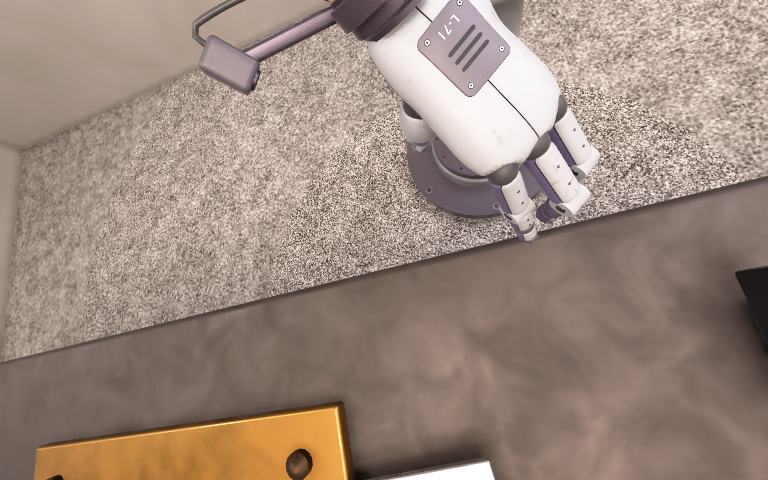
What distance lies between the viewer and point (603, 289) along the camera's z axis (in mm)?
272

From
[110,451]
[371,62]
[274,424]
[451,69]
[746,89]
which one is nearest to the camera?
[451,69]

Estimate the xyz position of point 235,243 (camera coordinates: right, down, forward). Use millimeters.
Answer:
(-674, 16, 1446)

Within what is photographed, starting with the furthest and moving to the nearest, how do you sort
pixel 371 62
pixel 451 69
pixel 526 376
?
1. pixel 371 62
2. pixel 526 376
3. pixel 451 69

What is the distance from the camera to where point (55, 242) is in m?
1.81

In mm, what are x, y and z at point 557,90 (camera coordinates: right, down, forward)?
(96, -83, 177)

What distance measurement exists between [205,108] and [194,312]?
1.04m

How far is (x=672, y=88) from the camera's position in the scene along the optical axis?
1052 mm

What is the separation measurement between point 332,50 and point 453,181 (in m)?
0.91

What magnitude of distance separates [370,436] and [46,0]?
206.8cm

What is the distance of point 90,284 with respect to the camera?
166.6 centimetres

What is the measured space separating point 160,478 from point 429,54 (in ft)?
1.54

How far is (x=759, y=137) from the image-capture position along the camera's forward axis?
0.96 metres

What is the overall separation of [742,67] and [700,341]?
4.344 ft

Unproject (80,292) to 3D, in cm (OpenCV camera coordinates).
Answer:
(-159.7, 27.6, 167.6)

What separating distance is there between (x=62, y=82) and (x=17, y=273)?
1132 millimetres

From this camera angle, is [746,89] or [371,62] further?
[371,62]

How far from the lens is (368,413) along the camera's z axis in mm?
308

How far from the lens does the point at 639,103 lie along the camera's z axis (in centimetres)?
107.2

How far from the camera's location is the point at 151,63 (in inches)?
65.69

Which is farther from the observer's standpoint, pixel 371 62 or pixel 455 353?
pixel 371 62

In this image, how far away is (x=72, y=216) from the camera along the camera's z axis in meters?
1.81

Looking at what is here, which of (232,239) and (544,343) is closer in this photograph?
(544,343)
